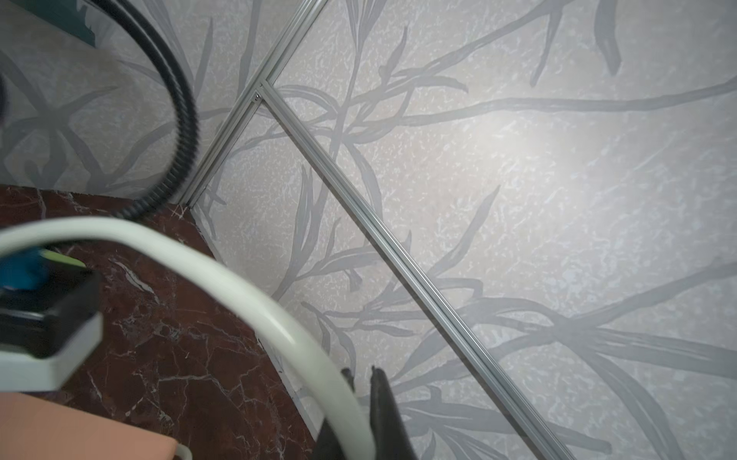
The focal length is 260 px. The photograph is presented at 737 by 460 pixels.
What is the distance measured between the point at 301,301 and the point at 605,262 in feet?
1.883

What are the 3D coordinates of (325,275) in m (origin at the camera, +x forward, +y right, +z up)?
(0.594, -0.079, -0.095)

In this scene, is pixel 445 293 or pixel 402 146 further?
pixel 402 146

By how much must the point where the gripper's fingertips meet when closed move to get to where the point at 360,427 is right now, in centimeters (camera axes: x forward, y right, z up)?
(-3.3, -0.1, 0.7)

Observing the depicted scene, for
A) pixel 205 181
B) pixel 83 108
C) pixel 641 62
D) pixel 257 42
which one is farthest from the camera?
pixel 205 181

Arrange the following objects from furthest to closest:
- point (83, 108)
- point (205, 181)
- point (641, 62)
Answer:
point (205, 181) → point (83, 108) → point (641, 62)

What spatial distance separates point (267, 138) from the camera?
0.664 meters

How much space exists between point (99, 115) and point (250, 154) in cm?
28.7

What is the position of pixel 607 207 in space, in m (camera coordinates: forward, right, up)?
(0.393, 0.376, 0.034)

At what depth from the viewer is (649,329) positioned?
0.372 metres

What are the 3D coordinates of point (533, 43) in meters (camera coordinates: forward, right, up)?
(0.433, 0.291, 0.295)

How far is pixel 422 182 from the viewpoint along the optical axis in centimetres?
50.9

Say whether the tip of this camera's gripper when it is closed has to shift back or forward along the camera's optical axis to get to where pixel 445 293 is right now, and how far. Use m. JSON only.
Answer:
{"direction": "forward", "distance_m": 0.393}

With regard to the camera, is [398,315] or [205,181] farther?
[205,181]

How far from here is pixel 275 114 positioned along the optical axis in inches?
25.65

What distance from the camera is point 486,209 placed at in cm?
46.2

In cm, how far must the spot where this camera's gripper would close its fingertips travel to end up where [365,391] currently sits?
52.7

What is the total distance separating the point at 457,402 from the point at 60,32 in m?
0.882

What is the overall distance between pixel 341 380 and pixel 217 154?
78.1cm

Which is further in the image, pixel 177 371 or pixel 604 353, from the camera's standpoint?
pixel 177 371

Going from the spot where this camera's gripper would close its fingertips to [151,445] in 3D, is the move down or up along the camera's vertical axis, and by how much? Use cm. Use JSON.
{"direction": "down", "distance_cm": 9.4}

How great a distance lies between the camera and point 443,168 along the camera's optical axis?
0.493 meters

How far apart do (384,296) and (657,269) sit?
41.7cm

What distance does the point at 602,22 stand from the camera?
0.394 metres

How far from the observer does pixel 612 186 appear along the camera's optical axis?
1.280 ft

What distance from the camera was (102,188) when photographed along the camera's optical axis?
1.984ft

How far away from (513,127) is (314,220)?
1.406 ft
